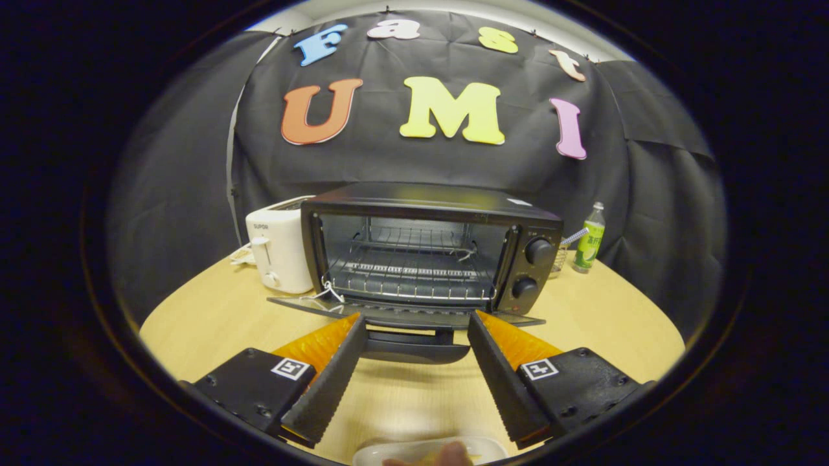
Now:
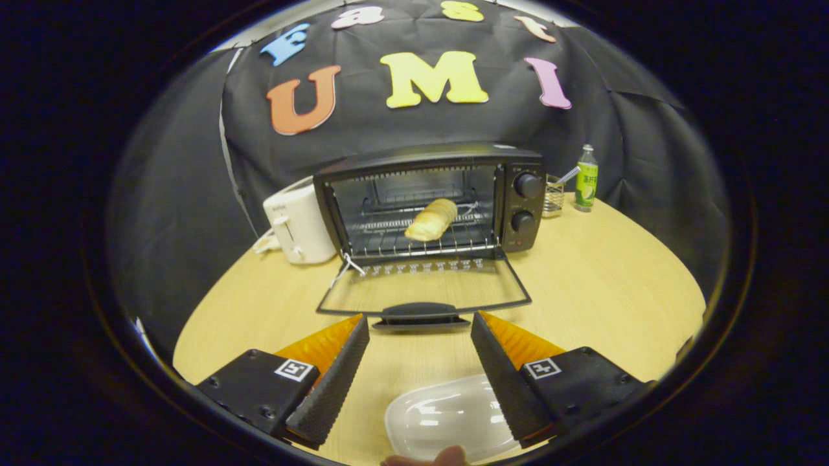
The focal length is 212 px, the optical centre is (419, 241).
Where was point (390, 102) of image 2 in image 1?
[403, 130]
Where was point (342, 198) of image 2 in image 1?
[331, 232]
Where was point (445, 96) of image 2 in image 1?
[461, 132]
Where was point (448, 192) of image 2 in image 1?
[446, 240]
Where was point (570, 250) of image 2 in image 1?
[564, 316]
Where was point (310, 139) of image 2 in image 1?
[314, 153]
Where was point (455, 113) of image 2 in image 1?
[467, 152]
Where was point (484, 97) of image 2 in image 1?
[500, 139]
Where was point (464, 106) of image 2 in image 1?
[478, 146]
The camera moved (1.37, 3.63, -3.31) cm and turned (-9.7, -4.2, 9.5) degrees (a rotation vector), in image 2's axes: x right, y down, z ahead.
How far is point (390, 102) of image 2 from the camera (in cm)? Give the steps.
In image 1: (403, 130)
Lens distortion: too large to triangulate
Depth by eye ≈ 53.4 cm
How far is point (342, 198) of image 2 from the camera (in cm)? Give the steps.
In image 1: (331, 232)
Lens distortion: too large to triangulate
Depth by eye ≈ 31.6 cm
